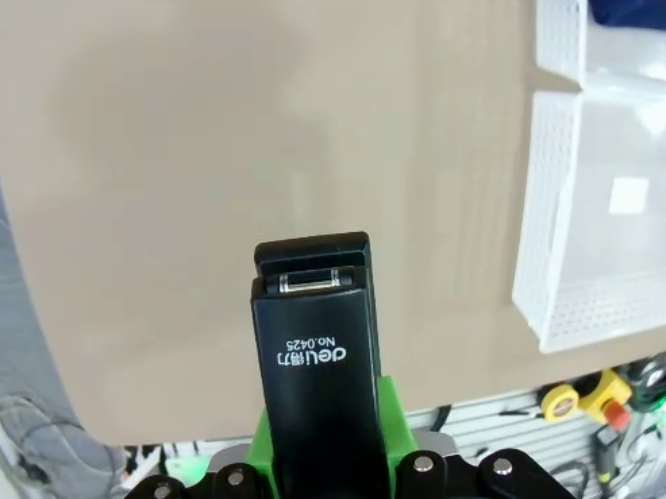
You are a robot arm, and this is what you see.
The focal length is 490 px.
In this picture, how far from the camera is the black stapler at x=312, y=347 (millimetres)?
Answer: 108 millimetres
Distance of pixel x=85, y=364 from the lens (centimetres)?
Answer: 39.0 centimetres
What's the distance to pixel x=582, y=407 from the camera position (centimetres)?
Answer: 67.2 centimetres
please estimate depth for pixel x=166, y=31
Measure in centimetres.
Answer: 30.1 centimetres
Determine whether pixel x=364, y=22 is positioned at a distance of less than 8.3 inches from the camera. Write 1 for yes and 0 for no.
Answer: 0
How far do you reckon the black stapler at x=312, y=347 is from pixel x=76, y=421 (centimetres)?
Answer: 162.2 centimetres
